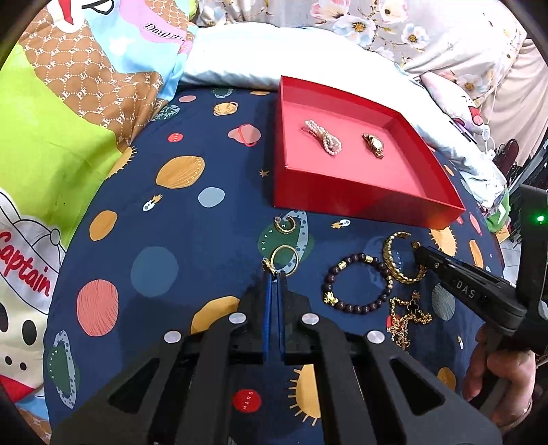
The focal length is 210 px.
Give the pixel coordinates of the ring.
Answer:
[284,258]

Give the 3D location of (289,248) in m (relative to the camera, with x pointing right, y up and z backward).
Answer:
(0.013, -0.022, -0.175)

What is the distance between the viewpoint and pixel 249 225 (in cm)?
18.0

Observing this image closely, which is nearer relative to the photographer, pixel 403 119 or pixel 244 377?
pixel 244 377

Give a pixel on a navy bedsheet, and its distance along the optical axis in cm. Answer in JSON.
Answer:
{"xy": [164, 219], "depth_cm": 16.7}

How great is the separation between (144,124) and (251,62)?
243 mm

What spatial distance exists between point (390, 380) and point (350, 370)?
0.014m

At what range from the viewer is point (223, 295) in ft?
0.471

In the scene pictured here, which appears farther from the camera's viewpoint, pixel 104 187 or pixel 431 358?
pixel 104 187

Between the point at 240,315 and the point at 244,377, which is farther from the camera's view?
the point at 244,377

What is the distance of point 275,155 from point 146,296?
185 mm

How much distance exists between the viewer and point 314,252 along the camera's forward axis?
0.177 metres

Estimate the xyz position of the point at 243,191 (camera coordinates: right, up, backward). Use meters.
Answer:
(-0.029, 0.029, -0.198)

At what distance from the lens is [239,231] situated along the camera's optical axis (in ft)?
0.573

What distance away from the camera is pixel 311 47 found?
1.901 feet

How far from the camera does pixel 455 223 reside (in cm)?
24.9

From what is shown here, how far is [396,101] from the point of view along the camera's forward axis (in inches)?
16.05

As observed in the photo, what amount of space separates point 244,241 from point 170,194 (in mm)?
87

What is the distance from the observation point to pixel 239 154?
0.226 metres

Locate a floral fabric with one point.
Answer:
(394, 24)
